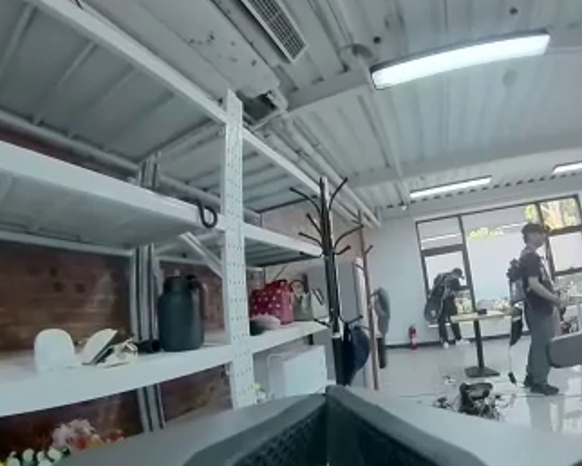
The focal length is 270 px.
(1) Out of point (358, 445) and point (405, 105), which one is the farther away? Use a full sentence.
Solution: Ranking point (358, 445) and point (405, 105) by depth, the farther comes out as point (405, 105).
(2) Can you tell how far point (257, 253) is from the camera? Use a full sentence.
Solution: The distance from the camera to point (257, 253) is 164 cm.
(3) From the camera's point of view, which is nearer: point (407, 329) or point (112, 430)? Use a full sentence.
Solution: Looking at point (407, 329) and point (112, 430), the camera sits closer to point (112, 430).
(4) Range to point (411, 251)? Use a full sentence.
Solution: Relative to the camera, point (411, 251) sits at a depth of 488 cm.
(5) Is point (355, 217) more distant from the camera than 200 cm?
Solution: Yes
